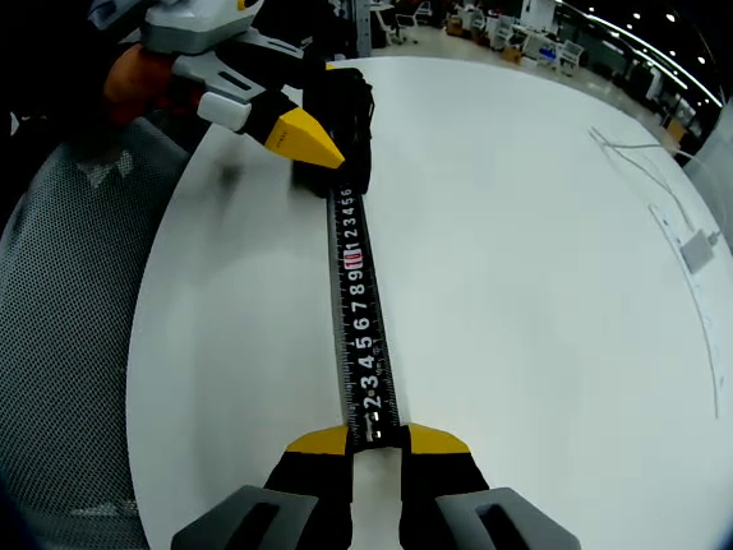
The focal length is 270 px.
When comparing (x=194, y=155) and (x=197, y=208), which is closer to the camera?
(x=197, y=208)

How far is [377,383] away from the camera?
0.111 meters

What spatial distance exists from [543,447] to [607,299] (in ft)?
0.408

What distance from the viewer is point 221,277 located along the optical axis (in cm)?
16.7

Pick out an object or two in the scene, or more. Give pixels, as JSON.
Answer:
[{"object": "grey mesh chair", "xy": [56, 351]}]

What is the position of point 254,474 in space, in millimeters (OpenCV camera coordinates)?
(-63, 107, 108)

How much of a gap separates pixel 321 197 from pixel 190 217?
0.396 feet

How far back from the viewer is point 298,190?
201 millimetres

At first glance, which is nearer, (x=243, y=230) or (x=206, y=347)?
(x=206, y=347)

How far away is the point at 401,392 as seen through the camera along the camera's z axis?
129 millimetres

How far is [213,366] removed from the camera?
5.44 inches

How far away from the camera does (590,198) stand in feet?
0.643

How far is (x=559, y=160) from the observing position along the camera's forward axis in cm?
22.3

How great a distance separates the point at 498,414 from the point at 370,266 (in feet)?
0.352

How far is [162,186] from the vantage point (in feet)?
0.810

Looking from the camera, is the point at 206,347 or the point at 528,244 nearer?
the point at 206,347

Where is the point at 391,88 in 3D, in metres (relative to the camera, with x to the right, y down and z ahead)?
(0.029, -0.243, 0.290)

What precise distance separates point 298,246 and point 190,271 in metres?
0.087
